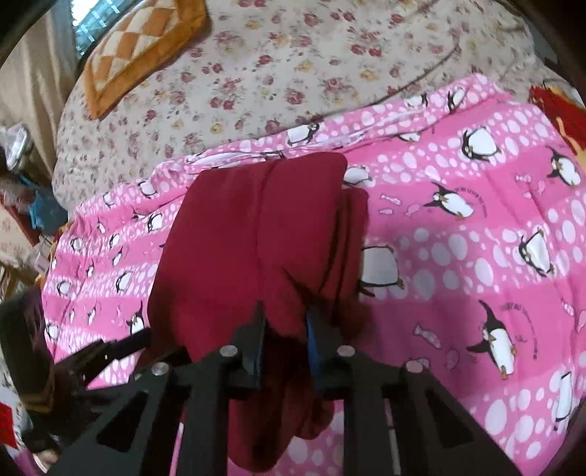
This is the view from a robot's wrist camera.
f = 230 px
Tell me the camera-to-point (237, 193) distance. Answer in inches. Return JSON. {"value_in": 8.1}
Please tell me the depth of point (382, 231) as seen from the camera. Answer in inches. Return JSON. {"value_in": 7.2}
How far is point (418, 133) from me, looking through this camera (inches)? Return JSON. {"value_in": 9.0}
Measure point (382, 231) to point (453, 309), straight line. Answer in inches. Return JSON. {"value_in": 3.6}
